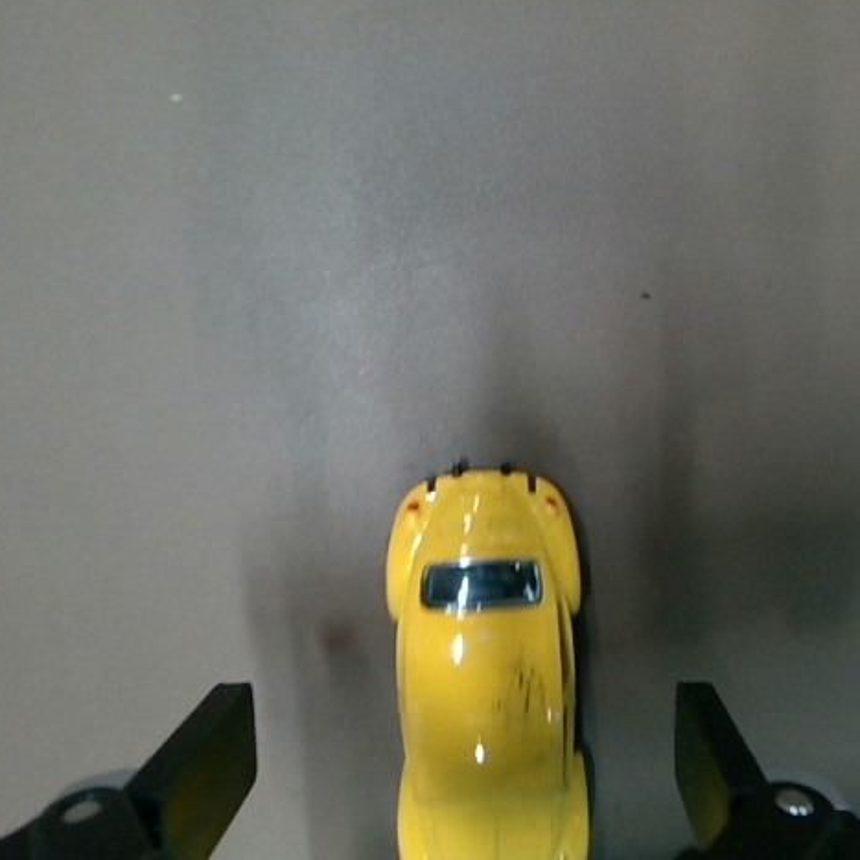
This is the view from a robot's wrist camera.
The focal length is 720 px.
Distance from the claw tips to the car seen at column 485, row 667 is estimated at 2.1 cm.
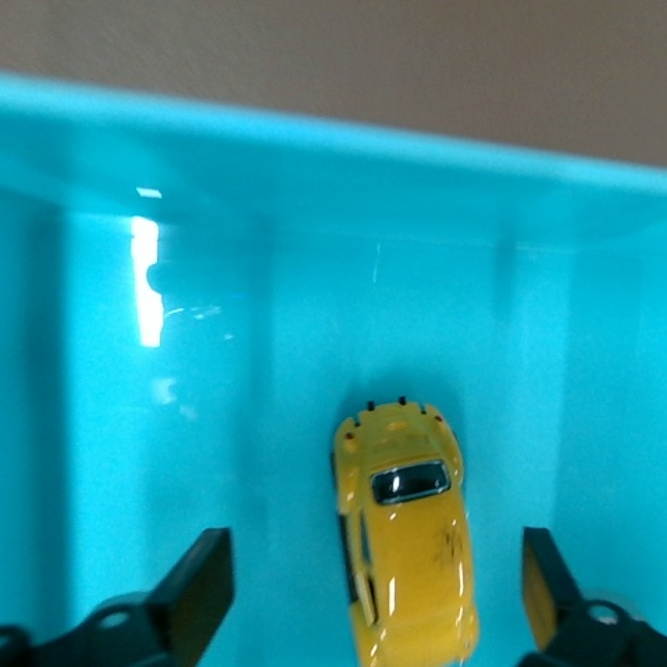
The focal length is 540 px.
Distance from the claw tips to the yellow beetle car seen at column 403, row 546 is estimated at 1.1 cm.
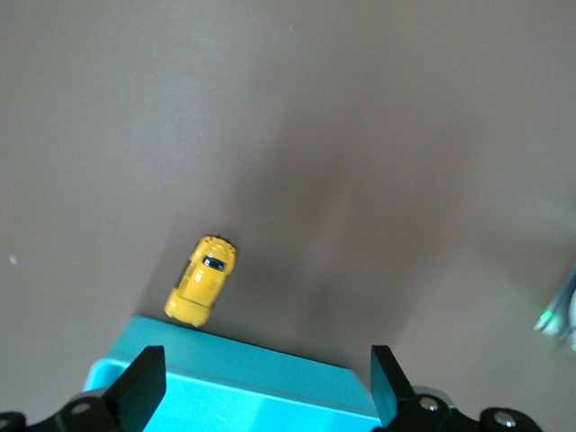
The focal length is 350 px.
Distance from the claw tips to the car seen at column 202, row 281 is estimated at 22.8 cm.
